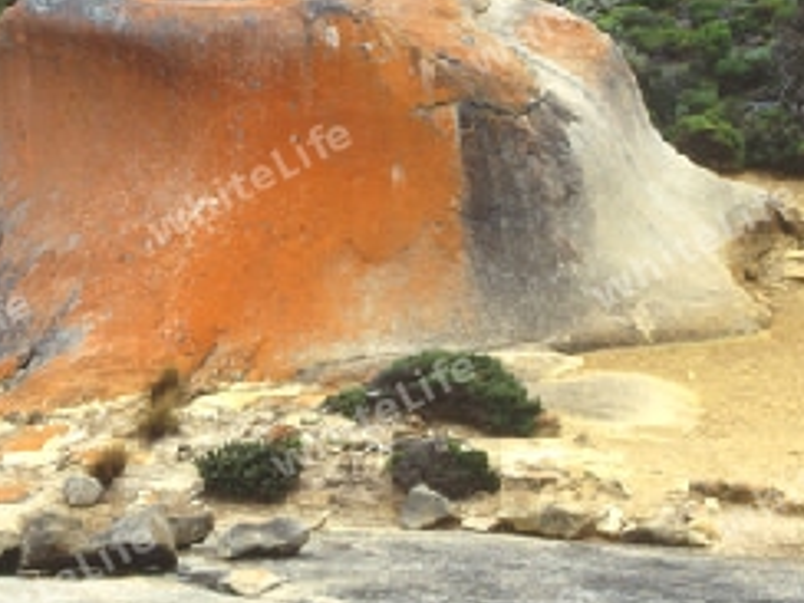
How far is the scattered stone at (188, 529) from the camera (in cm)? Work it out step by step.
Edge pixels: (168, 520), (215, 520)
Real size ≈ 28.0 cm
Size in pixels = 215 − 168 = 47 px
Focal length ≈ 1600 px
Distance from the camera = focal length × real size / size in pixels = 1600 × 28.0 / 47 = 953.2 cm
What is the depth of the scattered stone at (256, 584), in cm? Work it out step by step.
Edge pixels: (218, 581), (285, 581)
Real size ≈ 35.3 cm
Size in pixels = 285 − 218 = 67 px
Distance from the camera = focal length × real size / size in pixels = 1600 × 35.3 / 67 = 843.0 cm
